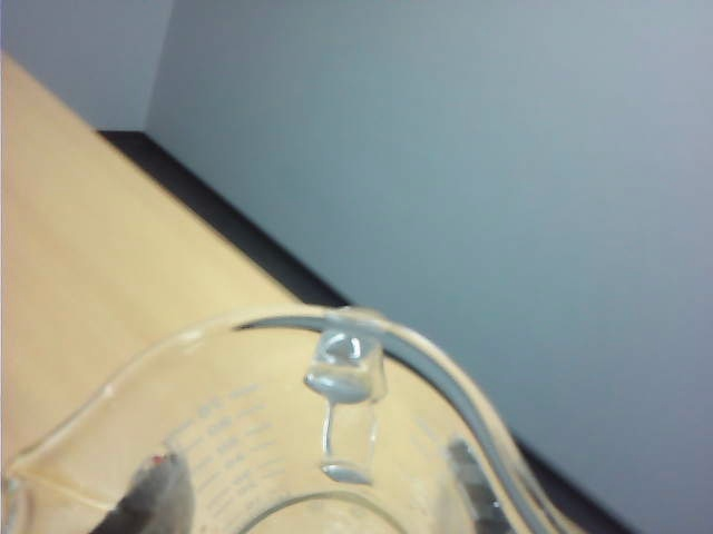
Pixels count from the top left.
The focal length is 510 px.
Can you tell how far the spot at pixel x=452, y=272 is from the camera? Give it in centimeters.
156.1 cm

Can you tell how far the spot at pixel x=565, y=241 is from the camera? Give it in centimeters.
136.1 cm

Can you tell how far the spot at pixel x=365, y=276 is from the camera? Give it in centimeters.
174.9 cm

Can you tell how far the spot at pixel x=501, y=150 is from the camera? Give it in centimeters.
139.1 cm

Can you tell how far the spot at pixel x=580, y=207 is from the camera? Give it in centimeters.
132.1 cm

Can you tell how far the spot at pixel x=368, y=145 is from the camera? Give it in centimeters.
161.9 cm

